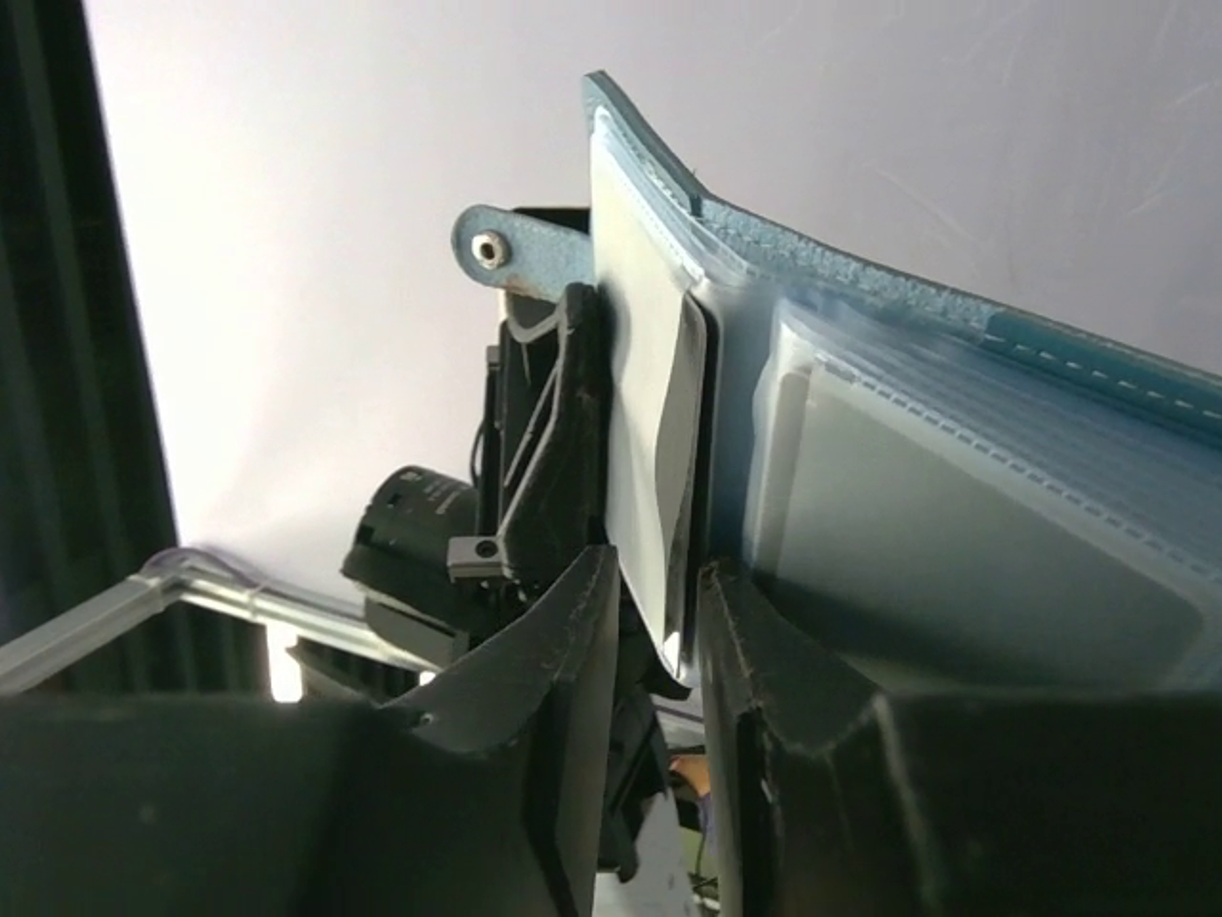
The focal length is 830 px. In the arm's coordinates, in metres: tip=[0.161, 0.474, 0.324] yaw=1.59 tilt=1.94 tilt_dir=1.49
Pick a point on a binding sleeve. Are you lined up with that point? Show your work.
Binding sleeve: at (627, 211)
Spot straight below the gripper: (653, 568)
Gap right in the picture ≈ 0.032 m, ignoring height (the point only appears left of the landing spot because of the viewpoint)
Gap up in the picture ≈ -0.051 m, ignoring height (the point only appears above the landing spot because of the viewpoint)
Picture right, in the arm's axes = (cos(yaw), sin(yaw)) = (cos(1.59), sin(1.59)) = (-0.019, 1.000)
Picture up, in the arm's axes = (-sin(yaw), cos(yaw)) = (-1.000, -0.019)
Move = gap right × picture right + gap up × picture up = 0.032 × (-0.019, 1.000) + (-0.051) × (-1.000, -0.019) = (0.050, 0.033) m
New position = tip + move = (0.161, 0.474) + (0.050, 0.033) = (0.211, 0.507) m
Distance to move = √(0.050² + 0.033²) = 0.060 m
Lined up (within 0.02 m)? 0.060 ≥ 0.02, so no
